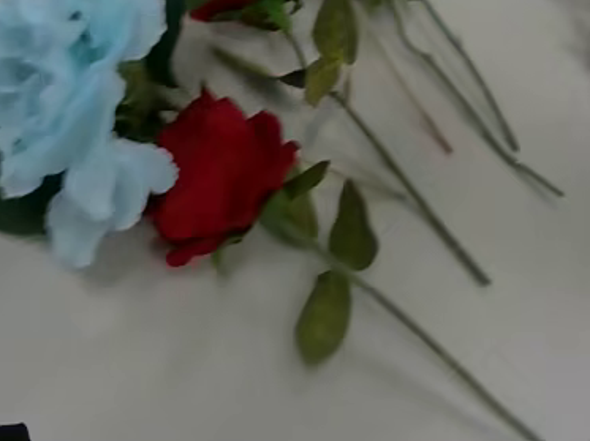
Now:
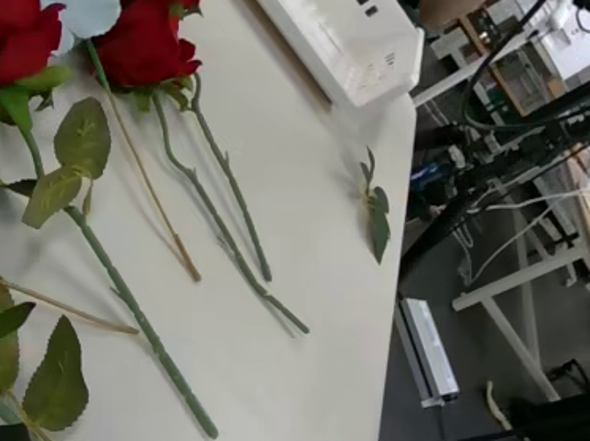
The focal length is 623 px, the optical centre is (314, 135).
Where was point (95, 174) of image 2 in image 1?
[350, 60]
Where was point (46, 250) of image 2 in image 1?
[320, 130]
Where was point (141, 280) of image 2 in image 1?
[401, 153]
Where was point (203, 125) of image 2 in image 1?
[431, 11]
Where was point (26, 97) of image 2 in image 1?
[281, 2]
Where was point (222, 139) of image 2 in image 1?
[450, 23]
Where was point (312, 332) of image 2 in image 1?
[566, 195]
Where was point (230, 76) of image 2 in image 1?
out of view
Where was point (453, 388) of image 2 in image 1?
out of view
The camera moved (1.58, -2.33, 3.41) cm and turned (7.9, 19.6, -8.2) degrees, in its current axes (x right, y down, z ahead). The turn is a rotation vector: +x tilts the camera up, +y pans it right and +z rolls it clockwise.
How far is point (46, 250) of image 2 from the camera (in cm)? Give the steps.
Same point in image 1: (320, 130)
Lens distortion: small
Corrected for the turn = (320, 130) rotated by (-7.9, -19.6, 8.2) degrees = (93, 204)
Parallax in x = 93 - 46 = 47 px
Pixels from centre = 93 - 314 = -221 px
Depth = (focal length × move right - pixels from centre × move ahead) / parallax = (623 × 1.58 - (-221) × 3.41) / 47 = (984.34 - (-753.61)) / 47 = 1737.95 / 47 = 37.0 cm
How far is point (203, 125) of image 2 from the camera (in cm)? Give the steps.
Same point in image 1: (431, 11)
Lens distortion: small
Corrected for the turn = (431, 11) rotated by (-7.9, -19.6, 8.2) degrees = (226, 102)
Parallax in x = 226 - 203 = 23 px
Pixels from centre = 226 - 314 = -88 px
Depth = (focal length × move right - pixels from centre × move ahead) / parallax = (623 × 1.58 - (-88) × 3.41) / 23 = (984.34 - (-300.08)) / 23 = 1284.42 / 23 = 55.8 cm
